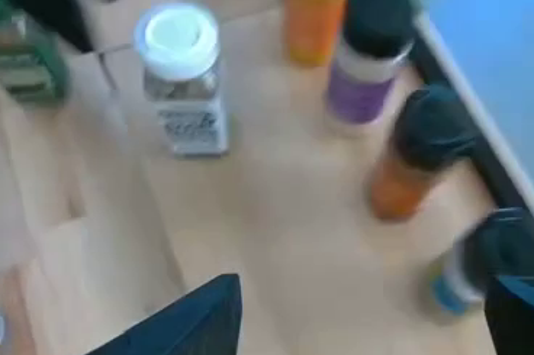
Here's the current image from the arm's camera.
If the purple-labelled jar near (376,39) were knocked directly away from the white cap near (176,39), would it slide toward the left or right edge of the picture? Right
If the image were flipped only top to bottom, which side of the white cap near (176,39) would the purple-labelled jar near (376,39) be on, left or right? Right
